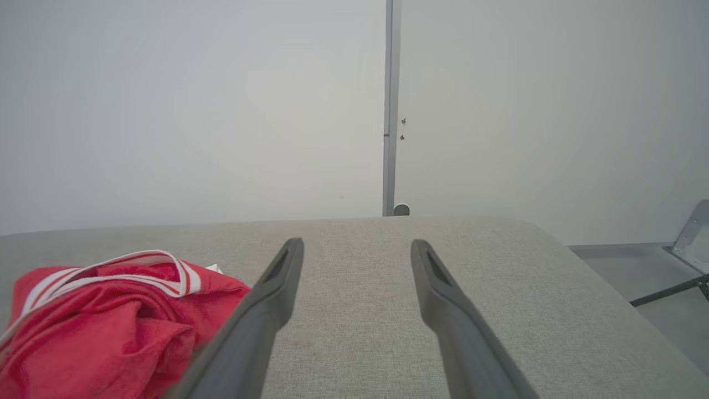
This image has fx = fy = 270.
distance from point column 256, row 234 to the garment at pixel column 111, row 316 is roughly 25 centimeters
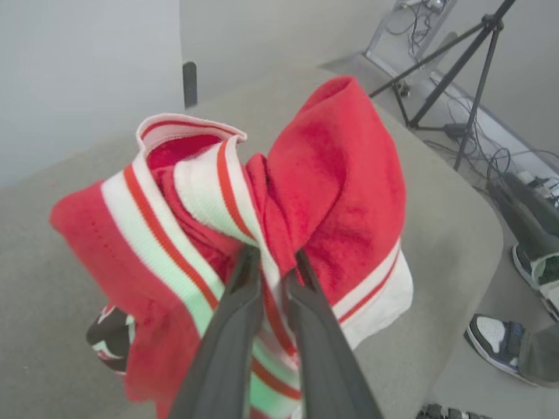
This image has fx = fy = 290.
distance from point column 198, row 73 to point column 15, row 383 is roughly 70 centimeters
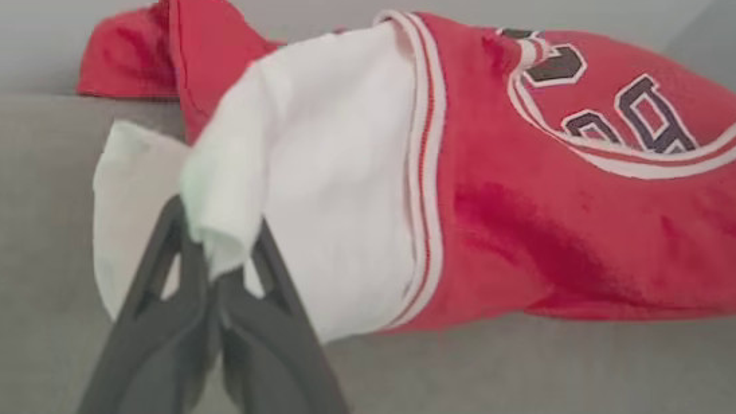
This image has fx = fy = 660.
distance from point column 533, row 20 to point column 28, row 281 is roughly 44 centimeters
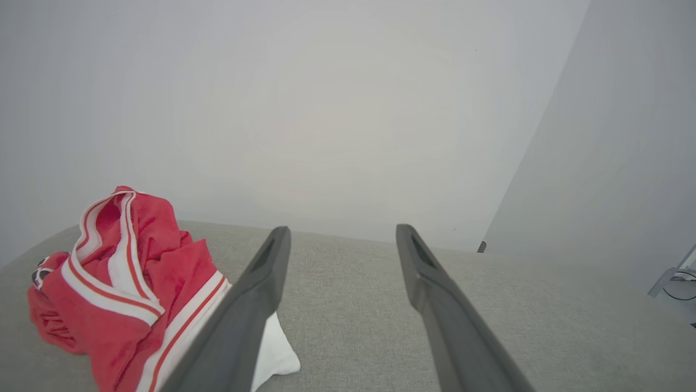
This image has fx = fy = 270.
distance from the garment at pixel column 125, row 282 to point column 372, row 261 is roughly 28 centimeters
